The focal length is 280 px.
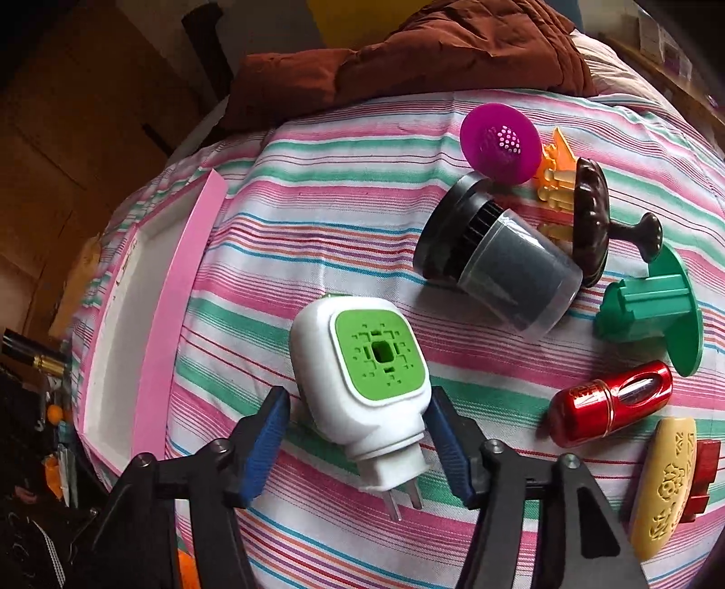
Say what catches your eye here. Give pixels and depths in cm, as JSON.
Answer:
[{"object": "sheet", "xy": [344, 190], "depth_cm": 19.1}]

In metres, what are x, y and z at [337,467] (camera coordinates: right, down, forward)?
(-0.009, 0.073, 0.119)

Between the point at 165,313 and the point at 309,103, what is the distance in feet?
0.867

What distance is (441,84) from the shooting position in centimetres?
20.3

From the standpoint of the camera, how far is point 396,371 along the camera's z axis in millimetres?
97

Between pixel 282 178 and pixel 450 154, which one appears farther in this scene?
pixel 282 178

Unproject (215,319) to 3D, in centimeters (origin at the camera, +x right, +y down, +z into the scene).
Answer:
(-9.9, 0.3, 17.7)

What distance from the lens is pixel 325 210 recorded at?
0.618ft

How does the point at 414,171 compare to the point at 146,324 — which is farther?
the point at 146,324

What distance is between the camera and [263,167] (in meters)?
0.227

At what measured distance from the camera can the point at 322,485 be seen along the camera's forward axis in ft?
0.384

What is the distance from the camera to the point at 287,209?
203 millimetres

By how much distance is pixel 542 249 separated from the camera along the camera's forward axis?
0.289 feet

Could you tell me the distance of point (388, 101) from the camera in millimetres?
230

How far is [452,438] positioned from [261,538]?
0.118 m

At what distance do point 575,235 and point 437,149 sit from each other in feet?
0.444

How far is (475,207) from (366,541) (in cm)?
15.5

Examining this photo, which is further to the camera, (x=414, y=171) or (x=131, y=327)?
(x=131, y=327)
